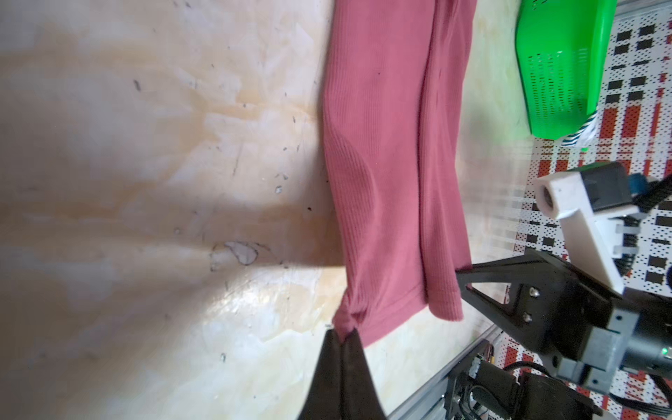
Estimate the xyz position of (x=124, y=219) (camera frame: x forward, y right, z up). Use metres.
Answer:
(0.080, -0.073, -0.004)

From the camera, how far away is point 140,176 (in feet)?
0.267

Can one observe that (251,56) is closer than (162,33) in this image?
No

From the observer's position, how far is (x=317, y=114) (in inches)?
5.04

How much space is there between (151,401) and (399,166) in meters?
0.167

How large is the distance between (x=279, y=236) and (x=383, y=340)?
14.9 centimetres

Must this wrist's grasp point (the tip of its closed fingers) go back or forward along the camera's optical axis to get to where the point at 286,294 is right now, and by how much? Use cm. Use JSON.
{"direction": "forward", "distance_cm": 3.7}

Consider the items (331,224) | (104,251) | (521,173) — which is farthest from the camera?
(521,173)

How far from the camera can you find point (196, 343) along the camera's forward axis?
101 mm

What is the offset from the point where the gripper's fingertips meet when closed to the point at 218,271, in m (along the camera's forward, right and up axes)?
(0.009, -0.053, 0.025)

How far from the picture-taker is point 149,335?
0.089m

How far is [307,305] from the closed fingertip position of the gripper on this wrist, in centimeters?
5.2

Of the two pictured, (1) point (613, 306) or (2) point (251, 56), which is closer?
(2) point (251, 56)

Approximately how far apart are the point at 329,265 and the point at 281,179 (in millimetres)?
61

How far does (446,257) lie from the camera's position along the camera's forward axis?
0.632 feet

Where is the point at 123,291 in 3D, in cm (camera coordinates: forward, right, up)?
(8.2, -7.6, -2.7)

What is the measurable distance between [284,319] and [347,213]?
0.065 metres

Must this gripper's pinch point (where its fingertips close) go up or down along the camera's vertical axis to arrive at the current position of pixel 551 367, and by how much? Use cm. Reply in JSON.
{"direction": "down", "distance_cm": 6.2}

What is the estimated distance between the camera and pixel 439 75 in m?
0.189

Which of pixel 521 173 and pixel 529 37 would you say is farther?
pixel 521 173

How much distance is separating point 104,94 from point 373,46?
127mm

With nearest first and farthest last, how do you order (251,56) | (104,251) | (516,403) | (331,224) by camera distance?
(104,251), (251,56), (331,224), (516,403)

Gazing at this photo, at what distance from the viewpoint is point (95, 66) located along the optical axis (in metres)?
0.071

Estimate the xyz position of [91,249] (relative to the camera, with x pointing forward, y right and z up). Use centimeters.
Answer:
(7.5, -8.0, -1.2)

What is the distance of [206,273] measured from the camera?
100mm

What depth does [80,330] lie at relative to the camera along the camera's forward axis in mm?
76

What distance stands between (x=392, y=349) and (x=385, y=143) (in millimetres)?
182
